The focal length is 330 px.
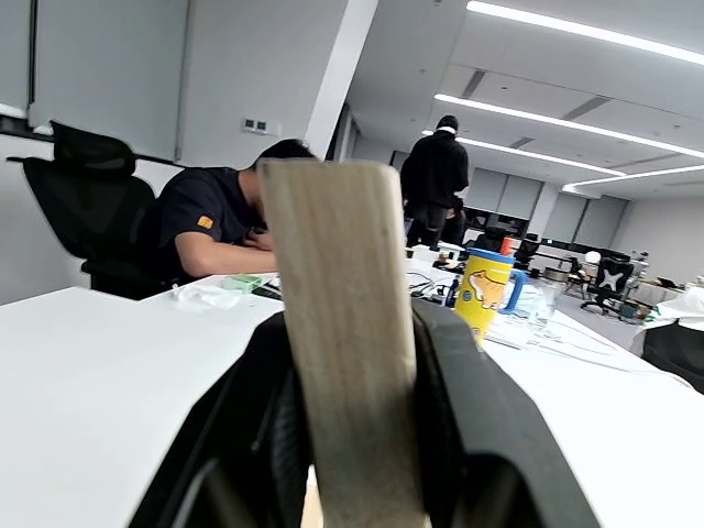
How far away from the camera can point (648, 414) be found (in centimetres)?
48.0

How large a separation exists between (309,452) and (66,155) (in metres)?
1.479

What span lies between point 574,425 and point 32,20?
7.081 feet

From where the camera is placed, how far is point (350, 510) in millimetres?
70

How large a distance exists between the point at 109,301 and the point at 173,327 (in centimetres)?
13.4

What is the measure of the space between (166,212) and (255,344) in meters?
0.962

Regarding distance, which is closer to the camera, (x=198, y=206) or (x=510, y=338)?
(x=510, y=338)

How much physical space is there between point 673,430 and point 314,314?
613mm

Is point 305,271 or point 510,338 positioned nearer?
point 305,271

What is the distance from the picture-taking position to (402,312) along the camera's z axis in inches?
2.45

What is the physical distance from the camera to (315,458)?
6.8 centimetres

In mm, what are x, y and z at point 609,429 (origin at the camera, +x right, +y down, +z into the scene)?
(319, 180, 424)

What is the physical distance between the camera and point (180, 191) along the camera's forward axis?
0.896m

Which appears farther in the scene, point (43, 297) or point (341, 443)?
point (43, 297)

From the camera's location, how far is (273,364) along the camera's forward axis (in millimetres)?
63

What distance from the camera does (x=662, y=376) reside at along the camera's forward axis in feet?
2.085

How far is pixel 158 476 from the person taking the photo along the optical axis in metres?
0.050

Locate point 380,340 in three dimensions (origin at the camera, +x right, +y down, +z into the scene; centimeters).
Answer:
(0.4, 1.0, 6.3)

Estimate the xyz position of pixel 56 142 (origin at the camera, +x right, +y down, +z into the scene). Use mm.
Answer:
(-970, -466, 1059)

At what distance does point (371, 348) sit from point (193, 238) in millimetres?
879

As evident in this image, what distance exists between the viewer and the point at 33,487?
22.0 cm

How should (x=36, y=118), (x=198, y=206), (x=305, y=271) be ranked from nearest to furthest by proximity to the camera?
(x=305, y=271) < (x=198, y=206) < (x=36, y=118)

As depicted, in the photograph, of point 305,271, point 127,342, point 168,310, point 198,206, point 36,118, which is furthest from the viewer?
point 36,118
